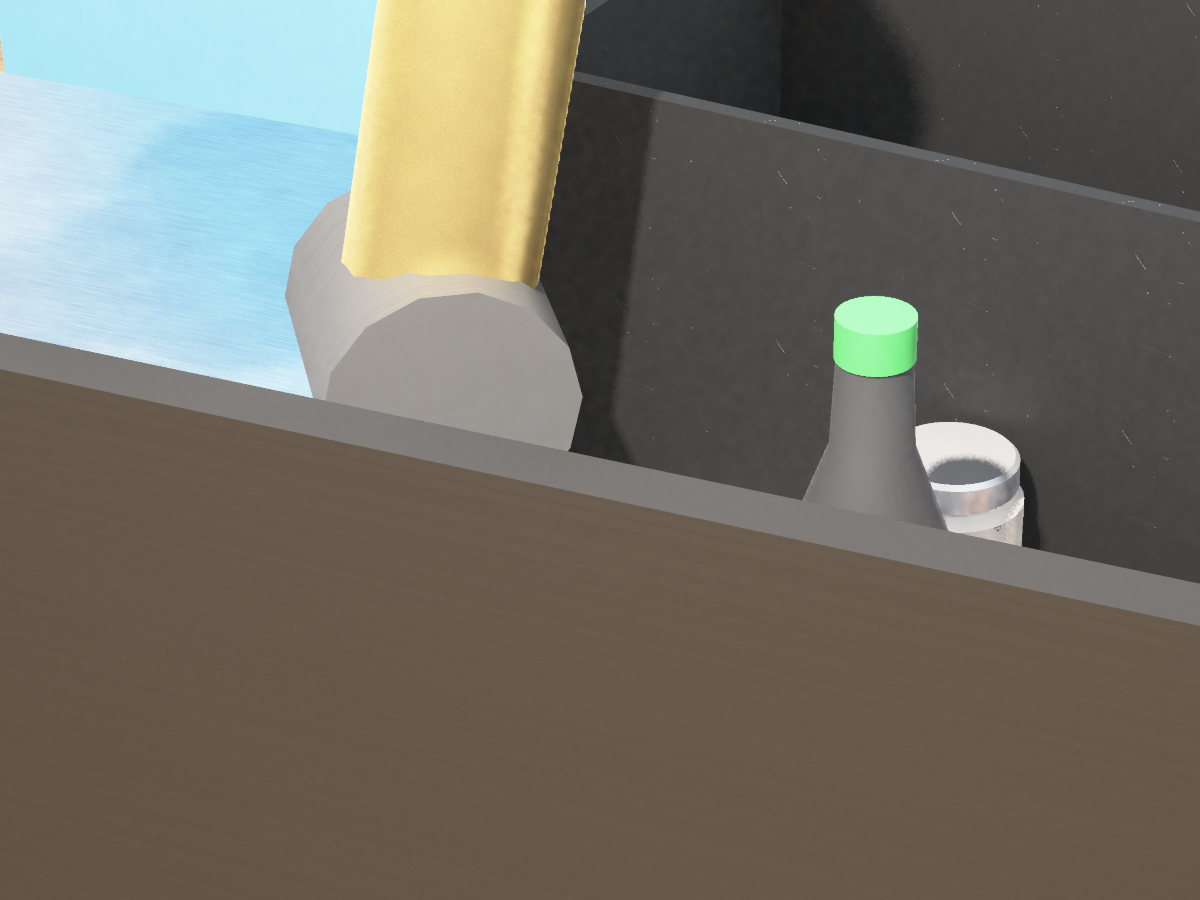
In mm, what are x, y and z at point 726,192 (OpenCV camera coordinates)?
(53, -108, 1346)

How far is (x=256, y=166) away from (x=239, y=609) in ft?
2.844

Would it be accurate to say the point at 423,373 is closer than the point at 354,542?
No

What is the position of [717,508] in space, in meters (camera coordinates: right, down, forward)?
(0.033, 0.016, 0.891)

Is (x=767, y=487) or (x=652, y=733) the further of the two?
(x=767, y=487)

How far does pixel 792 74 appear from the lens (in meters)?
1.608

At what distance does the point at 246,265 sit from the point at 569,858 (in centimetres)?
79.0

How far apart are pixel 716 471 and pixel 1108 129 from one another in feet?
0.901

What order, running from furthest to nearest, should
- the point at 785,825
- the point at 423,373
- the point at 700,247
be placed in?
1. the point at 700,247
2. the point at 423,373
3. the point at 785,825

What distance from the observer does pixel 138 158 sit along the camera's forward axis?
182.3 centimetres

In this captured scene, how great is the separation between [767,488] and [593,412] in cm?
9.0

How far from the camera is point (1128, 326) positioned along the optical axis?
1273 millimetres

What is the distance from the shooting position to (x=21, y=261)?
171.2 cm

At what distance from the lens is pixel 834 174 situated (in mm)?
1314

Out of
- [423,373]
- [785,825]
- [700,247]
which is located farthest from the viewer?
[700,247]

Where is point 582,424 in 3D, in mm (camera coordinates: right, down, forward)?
(-8, -12, 1446)

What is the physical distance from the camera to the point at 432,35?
1.211 meters

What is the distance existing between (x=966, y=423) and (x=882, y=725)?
0.448 metres

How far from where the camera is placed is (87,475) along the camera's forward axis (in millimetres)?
974

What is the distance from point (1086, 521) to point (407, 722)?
445 mm

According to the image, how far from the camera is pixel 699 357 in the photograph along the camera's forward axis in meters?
1.393

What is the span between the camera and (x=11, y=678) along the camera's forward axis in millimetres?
1030

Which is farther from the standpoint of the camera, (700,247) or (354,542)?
(700,247)
